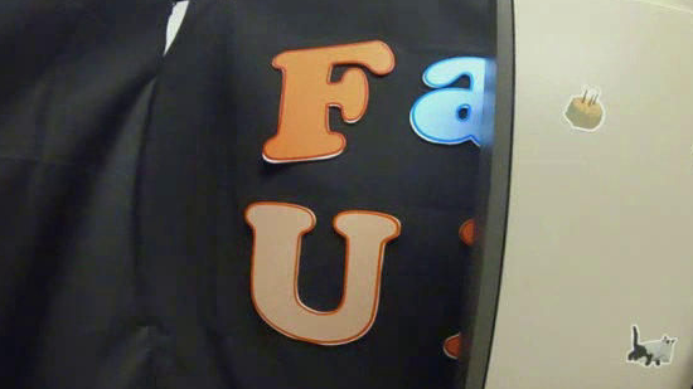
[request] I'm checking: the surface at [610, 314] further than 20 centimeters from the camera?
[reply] Yes
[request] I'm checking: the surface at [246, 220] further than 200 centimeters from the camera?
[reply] No
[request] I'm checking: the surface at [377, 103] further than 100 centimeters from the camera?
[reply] No
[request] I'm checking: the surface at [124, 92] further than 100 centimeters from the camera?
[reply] No
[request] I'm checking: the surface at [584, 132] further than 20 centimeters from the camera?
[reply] Yes
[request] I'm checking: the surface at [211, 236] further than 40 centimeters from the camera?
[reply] Yes
